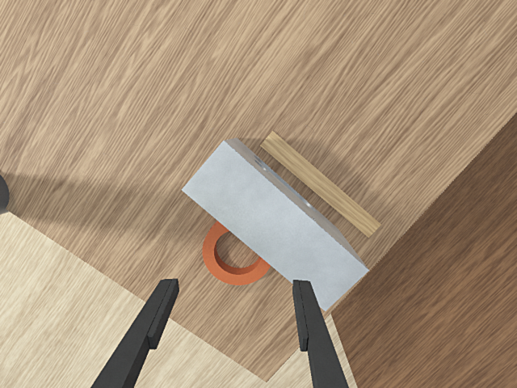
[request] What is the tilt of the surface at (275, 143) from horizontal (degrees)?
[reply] 0°
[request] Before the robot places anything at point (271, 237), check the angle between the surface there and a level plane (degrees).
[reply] 0°
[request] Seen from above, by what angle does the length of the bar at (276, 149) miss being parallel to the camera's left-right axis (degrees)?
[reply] 40°
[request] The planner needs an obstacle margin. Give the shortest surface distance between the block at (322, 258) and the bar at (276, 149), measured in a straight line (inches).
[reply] 0.6 in
